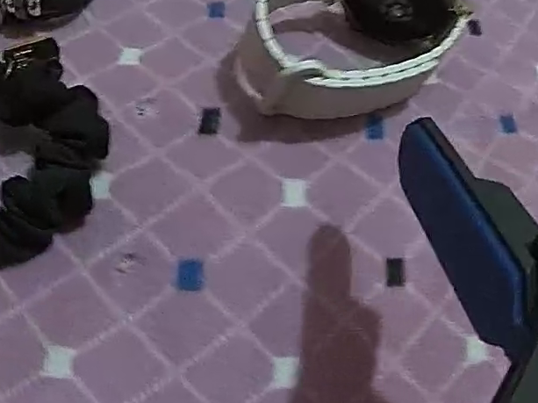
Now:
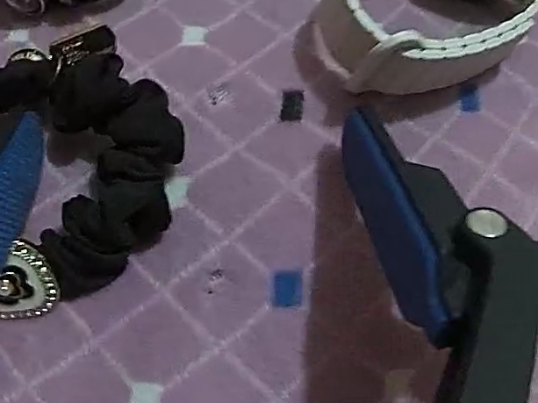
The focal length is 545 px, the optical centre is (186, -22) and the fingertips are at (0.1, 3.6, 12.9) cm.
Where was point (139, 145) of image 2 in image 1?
[70, 138]
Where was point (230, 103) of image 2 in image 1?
[155, 114]
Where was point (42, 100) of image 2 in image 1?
out of view
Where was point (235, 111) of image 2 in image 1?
[159, 121]
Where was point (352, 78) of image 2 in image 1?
[263, 101]
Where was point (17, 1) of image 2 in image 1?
out of view
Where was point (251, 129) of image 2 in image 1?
[171, 138]
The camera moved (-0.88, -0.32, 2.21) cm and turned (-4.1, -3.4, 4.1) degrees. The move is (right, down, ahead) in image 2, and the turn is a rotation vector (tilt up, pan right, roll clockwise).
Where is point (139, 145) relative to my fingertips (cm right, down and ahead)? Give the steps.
Match in image 1: (70, 138)
Lens distortion: too large to triangulate
Estimated depth ~ 11.5 cm
Right of the camera ~ -1.0 cm
Down from the camera ~ 3.7 cm
From the fingertips = (right, down, depth) - fingertips = (-1.0, 3.7, 11.5) - (0.1, 3.6, 12.9) = (-1.1, 0.1, -1.4) cm
Between the fingers? yes
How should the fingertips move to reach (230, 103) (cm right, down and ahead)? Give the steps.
Match in image 1: (155, 114)
Lens distortion: small
Corrected for the turn = (155, 114) rotated by (4.1, 3.4, -4.1) degrees = (196, 74)
Disparity in x = 196 - 230 = -34 px
Pixels from centre = 196 - 186 = 10 px
Depth = (focal length * move right - pixels from centre * move ahead) / disparity = (545 * (-0.88) - 10 * 2.21) / (-34) = (-479.6 - 22.1) / (-34) = -501.7 / (-34) = 14.8 cm
Right of the camera = (x - centre x) * depth / focal length = (230 - 186) * 14.8 / 545 = 1.2 cm
Down from the camera = (y - centre y) * depth / focal length = (103 - (-22)) * 14.8 / 545 = 3.4 cm
From the fingertips = (right, down, depth) - fingertips = (1.2, 3.4, 14.8) - (0.1, 3.6, 12.9) = (1.1, -0.2, 1.9) cm
Between the fingers? no
